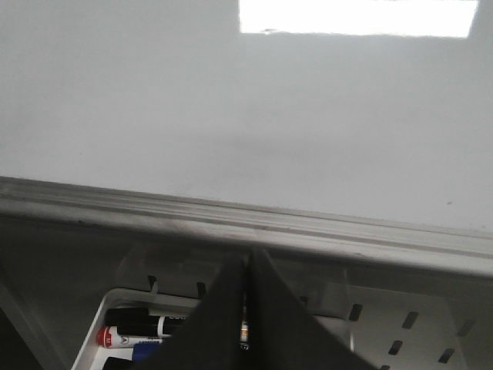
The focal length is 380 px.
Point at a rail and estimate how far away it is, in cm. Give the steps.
Location: (307, 224)
Opposite edges: (244, 241), (249, 205)
Size in pixels = √((249 - 244)² + (241 - 205)²) = 36 px
Real size ≈ 1.9 cm
Distance = focal length · real size / size in pixels = 380 · 1.9 / 36 = 20.1 cm
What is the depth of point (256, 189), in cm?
19.6
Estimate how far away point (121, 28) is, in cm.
20.5
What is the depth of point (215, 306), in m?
0.082
